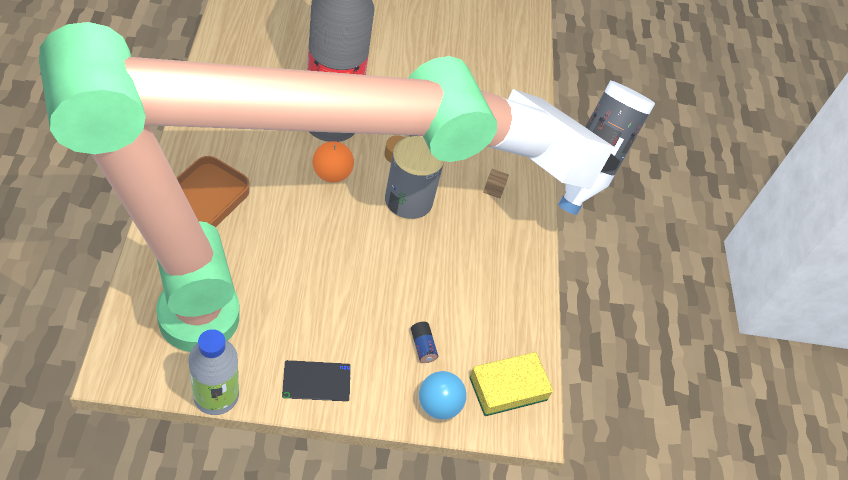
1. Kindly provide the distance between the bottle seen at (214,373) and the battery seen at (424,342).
about 28.8 centimeters
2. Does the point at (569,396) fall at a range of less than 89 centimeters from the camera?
no
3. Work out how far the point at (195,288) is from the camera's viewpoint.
about 101.6 centimeters
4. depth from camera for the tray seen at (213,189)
about 127.8 centimeters
